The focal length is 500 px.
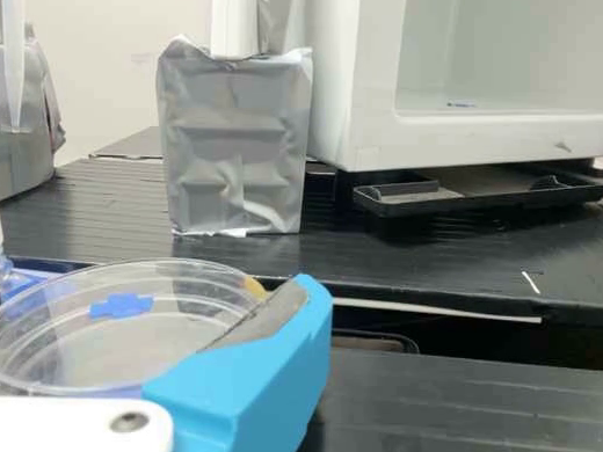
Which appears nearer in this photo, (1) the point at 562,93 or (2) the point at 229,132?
(2) the point at 229,132

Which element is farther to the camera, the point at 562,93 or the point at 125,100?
the point at 125,100

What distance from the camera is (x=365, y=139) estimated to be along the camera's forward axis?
340mm

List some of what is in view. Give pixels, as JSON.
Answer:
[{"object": "clear round dish", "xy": [81, 341]}, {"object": "lid", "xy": [166, 270]}]

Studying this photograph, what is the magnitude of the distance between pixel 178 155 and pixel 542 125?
0.920ft

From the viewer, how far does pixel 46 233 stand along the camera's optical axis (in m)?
0.34

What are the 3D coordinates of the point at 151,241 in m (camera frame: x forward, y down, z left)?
(0.328, 0.010, 0.098)

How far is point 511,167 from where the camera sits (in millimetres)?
437

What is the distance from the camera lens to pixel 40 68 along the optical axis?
430 mm

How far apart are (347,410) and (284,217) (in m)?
0.20

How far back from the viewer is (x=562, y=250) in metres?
0.33

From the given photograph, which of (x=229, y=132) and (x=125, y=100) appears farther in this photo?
(x=125, y=100)

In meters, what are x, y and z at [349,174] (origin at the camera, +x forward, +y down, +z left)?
(0.404, -0.041, -0.038)

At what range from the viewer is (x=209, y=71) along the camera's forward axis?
0.31m

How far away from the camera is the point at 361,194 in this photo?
0.33 metres

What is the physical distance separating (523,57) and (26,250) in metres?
0.52

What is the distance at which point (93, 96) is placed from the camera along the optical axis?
1.01 meters

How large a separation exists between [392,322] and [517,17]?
1.450 ft
